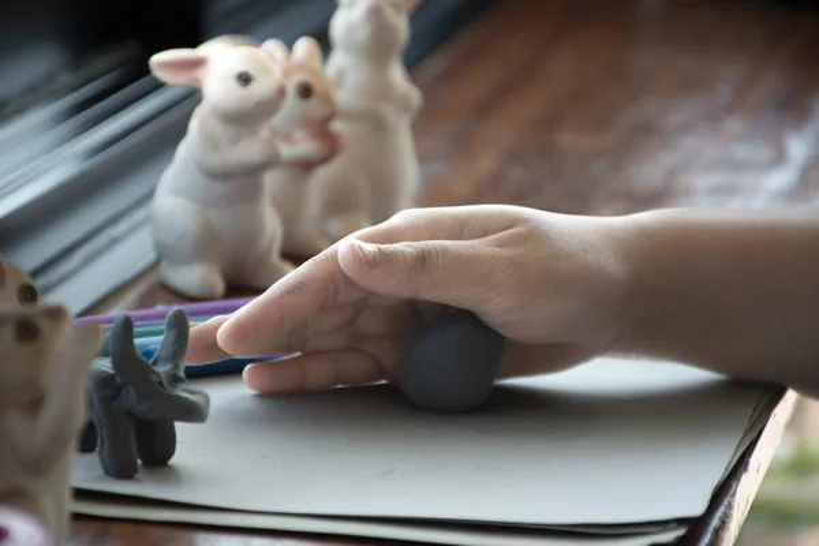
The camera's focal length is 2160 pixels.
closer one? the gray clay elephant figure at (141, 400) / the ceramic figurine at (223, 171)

gray clay elephant figure

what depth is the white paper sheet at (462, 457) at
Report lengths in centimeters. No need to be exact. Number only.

71

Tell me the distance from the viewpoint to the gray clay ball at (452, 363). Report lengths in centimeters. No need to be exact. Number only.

74

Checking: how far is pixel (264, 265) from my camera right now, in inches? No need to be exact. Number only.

34

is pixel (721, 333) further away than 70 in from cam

No.

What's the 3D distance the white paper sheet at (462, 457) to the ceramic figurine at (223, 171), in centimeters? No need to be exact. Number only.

17

